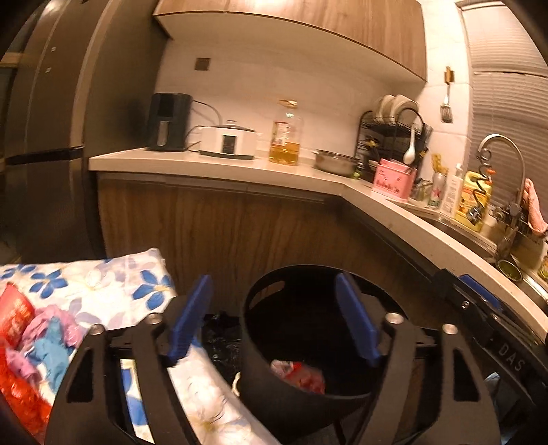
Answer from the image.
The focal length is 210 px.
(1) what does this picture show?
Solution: a home kitchen seen past a robot gripper, with a counter, a sink, a flowery table and a large black container.
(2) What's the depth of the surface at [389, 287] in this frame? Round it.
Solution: 0.46 m
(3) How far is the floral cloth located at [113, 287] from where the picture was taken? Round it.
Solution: 0.28 m
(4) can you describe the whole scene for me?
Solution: it's a kitchen with a light countertop that wraps around a corner, with dark wood panels below and wooden cabinets above. small appliances, a bottle of golden liquid and a rack of dishes sit on the counter, with a sink and faucet on the right. in front there's a table with a blue flower-print cover and some colorful items, plus a big black round container and dark gripper parts close to the camera.
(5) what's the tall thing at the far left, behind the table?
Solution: it looks like a dark fridge with a shiny metallic finish.
